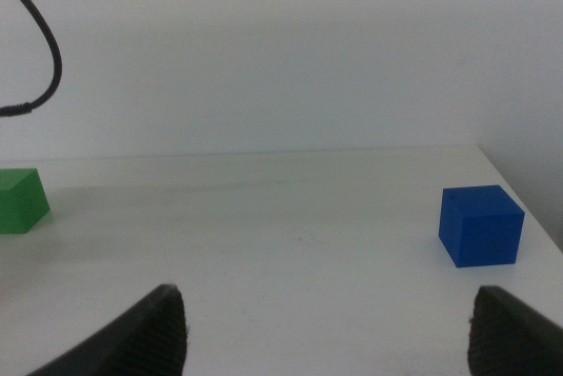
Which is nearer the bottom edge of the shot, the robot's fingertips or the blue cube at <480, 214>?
the robot's fingertips
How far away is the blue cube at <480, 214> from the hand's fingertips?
approx. 11.5 in
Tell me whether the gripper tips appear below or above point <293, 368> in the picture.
above
